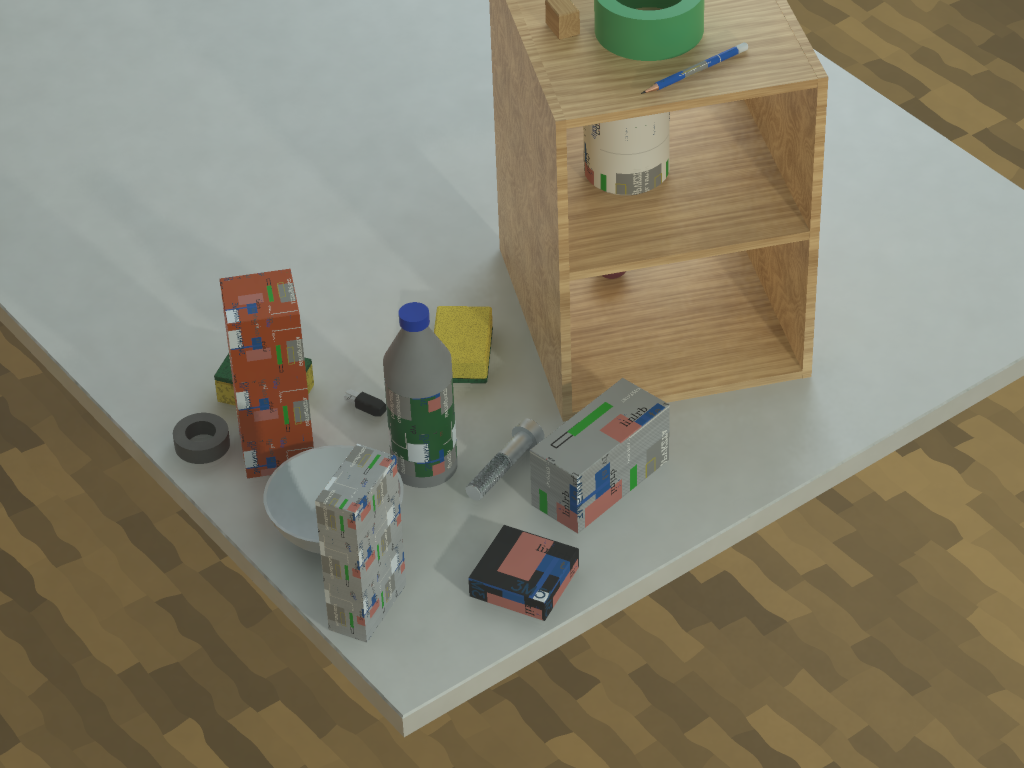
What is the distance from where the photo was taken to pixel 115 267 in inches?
122.31

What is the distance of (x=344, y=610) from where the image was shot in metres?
2.656

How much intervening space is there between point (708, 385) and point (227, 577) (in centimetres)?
115.2

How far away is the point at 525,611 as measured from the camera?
8.826 feet

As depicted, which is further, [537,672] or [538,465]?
[537,672]

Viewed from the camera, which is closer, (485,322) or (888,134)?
(485,322)

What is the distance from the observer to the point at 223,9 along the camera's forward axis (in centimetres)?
347.7

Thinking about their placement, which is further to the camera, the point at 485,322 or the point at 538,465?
the point at 485,322

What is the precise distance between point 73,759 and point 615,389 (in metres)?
1.160

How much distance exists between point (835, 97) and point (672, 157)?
0.468 m

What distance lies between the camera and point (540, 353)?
9.714 feet

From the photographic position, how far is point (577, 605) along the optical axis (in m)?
2.702

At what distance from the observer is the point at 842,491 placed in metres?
3.953

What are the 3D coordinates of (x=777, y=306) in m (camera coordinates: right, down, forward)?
(0.284, -0.083, 2.985)

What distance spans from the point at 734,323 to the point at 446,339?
0.310 metres

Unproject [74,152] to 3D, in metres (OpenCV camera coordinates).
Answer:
(-0.512, -0.271, 3.267)

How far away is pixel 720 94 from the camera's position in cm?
266.3

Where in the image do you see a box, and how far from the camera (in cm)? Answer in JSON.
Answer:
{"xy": [524, 572], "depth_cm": 269.8}
